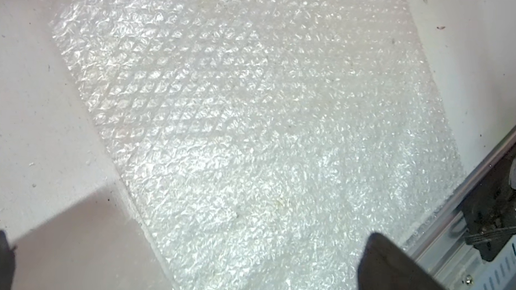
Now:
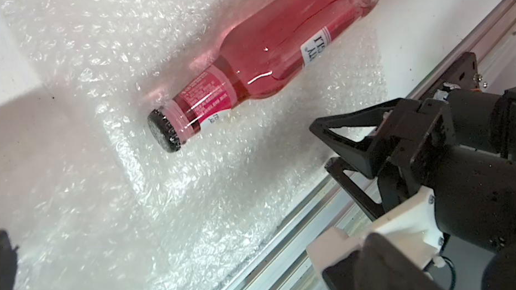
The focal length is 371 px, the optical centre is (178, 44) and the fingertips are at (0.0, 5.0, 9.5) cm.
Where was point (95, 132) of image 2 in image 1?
[144, 240]
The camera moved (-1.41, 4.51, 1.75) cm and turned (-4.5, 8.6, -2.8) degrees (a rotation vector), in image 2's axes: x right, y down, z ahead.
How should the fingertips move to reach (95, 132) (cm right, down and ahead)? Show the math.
Match in image 1: (144, 240)
Lens distortion: small, but non-square pixels can throw off triangulation
Depth by eye ≈ 23.6 cm
Right of the camera ≈ -5.3 cm
Down from the camera ≈ 5.3 cm
Offset = (right, down, depth) - fingertips = (-5.3, 5.3, 23.6) - (0.0, 5.0, 9.5) = (-5.3, 0.3, 14.1) cm
Between the fingers? no
